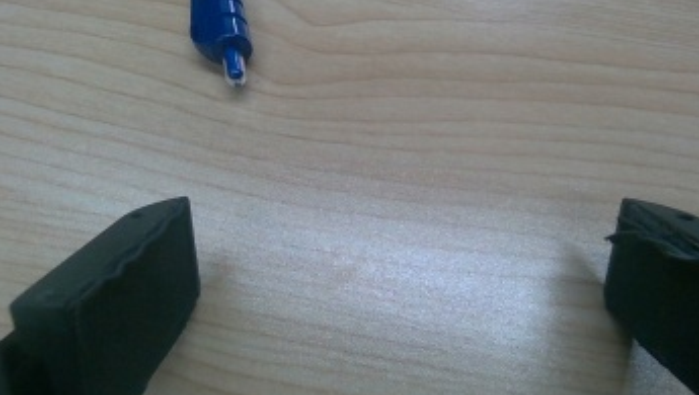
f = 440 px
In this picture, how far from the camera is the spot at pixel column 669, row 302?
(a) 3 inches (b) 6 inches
a
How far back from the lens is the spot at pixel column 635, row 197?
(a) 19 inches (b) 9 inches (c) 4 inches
c
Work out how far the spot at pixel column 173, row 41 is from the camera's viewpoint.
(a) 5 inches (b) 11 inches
a
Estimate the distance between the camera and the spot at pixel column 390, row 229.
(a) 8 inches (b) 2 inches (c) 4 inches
c
